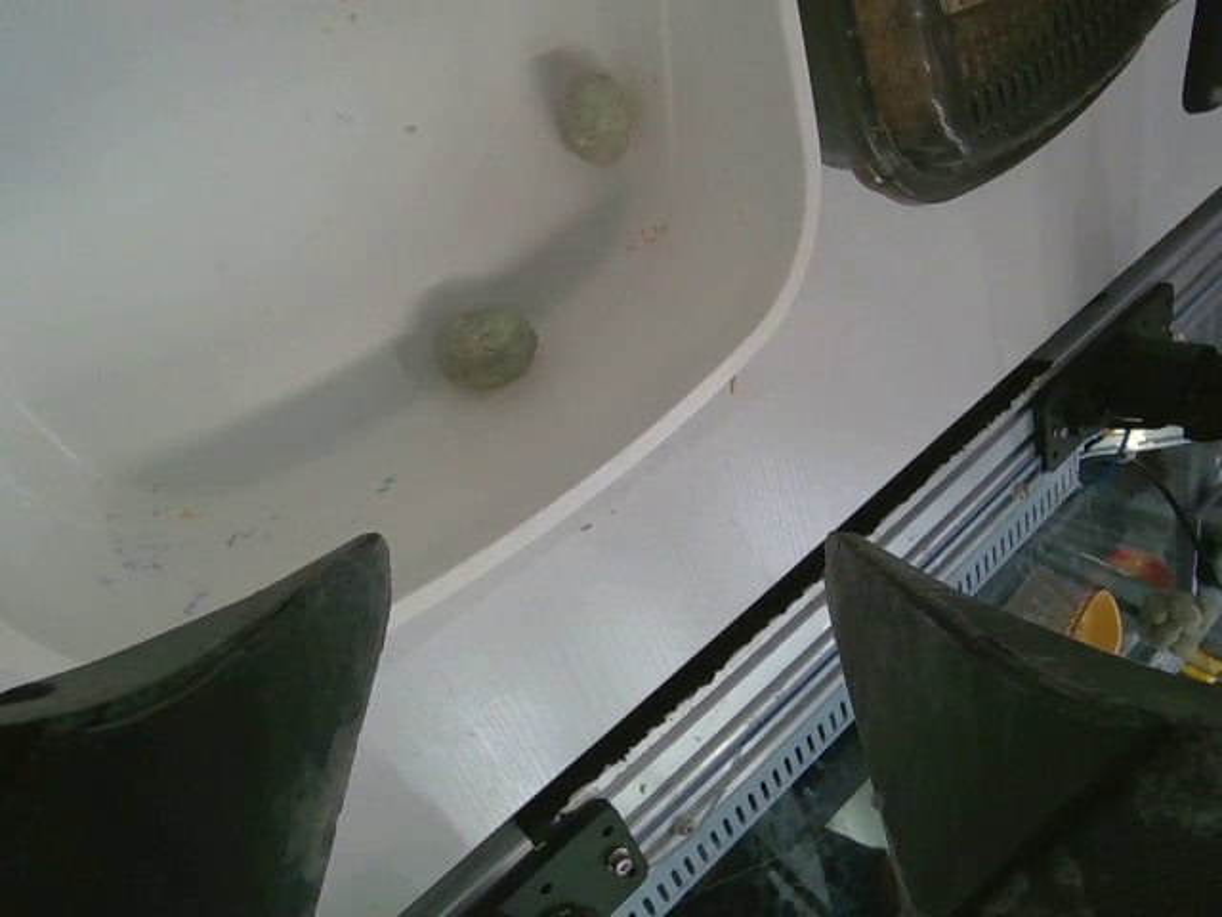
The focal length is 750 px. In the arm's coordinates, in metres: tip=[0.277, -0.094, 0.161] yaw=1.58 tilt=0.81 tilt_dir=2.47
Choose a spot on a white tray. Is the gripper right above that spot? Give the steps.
White tray: pixel (256, 191)
Going straight down, the gripper lands at: (385, 418)
Offset right in the image ≈ -0.033 m
Offset up in the image ≈ 0.077 m
Image right, in the arm's axes = (cos(yaw), sin(yaw)) = (cos(1.58), sin(1.58)) = (-0.009, 1.000)
Image up, in the arm's axes = (-sin(yaw), cos(yaw)) = (-1.000, -0.009)
Move = offset right × image right + offset up × image up = -0.033 × (-0.009, 1.000) + 0.077 × (-1.000, -0.009) = (-0.077, -0.034) m
Goal = tip + move = (0.277, -0.094) + (-0.077, -0.034) = (0.200, -0.128) m
Length of the move = √((-0.077)² + (-0.034)²) = 0.084 m
Lined up (within 0.02 m)? 0.084 ≥ 0.02, so no
